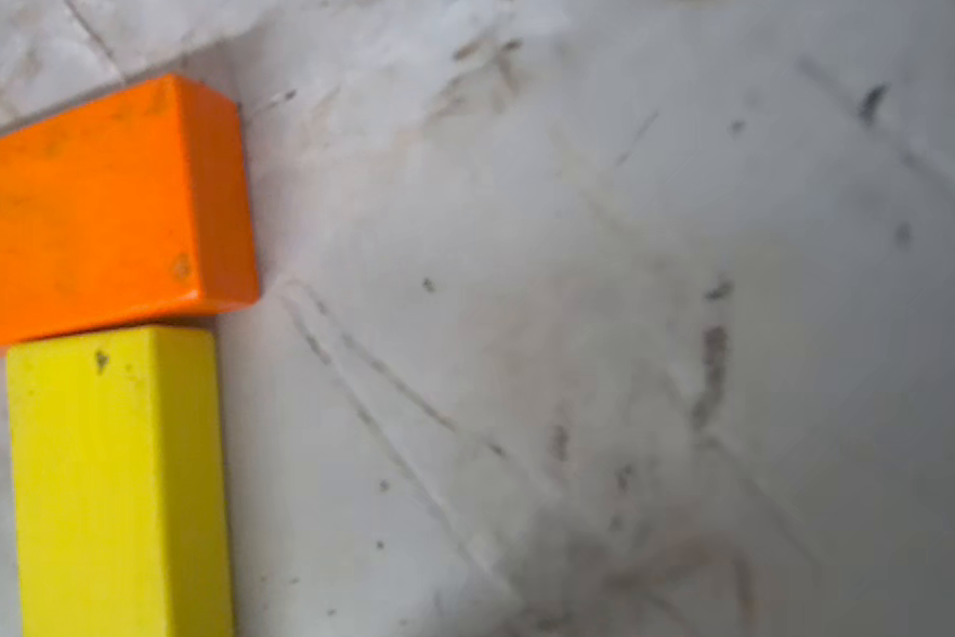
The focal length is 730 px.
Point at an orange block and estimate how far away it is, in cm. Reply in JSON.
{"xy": [75, 228], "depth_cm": 10.2}
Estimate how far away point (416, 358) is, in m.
0.10
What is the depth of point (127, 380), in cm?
9.8
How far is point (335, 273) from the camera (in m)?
0.10
